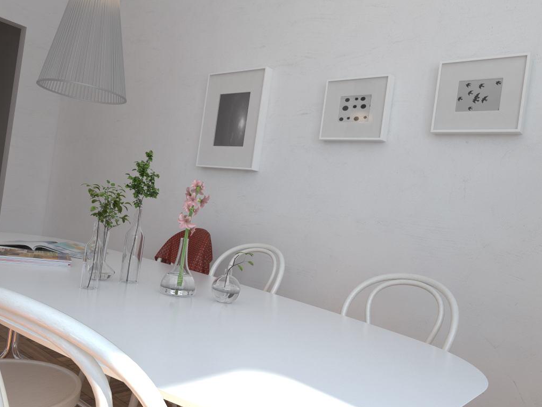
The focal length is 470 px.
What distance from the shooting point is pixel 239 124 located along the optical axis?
2471 mm

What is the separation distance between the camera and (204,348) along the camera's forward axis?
0.90m

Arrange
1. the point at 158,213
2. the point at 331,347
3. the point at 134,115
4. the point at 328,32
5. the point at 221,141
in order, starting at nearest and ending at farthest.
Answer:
1. the point at 331,347
2. the point at 328,32
3. the point at 221,141
4. the point at 158,213
5. the point at 134,115

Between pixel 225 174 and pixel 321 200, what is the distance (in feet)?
2.13

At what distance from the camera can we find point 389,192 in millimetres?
1944

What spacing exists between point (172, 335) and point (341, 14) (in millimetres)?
1757

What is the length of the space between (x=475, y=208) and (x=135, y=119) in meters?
2.26

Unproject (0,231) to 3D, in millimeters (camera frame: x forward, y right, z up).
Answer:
(3608, -2060, -210)

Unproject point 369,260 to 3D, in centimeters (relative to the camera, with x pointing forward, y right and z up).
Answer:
(197, 41, -24)

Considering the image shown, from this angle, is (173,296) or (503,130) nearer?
(173,296)

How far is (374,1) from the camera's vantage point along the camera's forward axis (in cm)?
209

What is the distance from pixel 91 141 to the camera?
3.50 m

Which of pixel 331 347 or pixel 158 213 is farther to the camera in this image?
pixel 158 213

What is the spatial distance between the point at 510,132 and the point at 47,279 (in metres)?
1.57

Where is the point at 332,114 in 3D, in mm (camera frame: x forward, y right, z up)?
(2112, 273, 397)

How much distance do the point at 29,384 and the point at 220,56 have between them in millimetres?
1983

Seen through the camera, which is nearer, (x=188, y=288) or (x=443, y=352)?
(x=443, y=352)

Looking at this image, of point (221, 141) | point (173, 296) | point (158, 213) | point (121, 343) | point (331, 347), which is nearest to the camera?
point (121, 343)

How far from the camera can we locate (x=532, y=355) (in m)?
1.55

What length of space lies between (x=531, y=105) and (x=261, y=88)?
4.06 feet

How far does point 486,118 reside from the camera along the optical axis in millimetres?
1690

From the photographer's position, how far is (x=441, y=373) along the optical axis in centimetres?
96

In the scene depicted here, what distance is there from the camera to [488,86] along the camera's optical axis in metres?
1.70
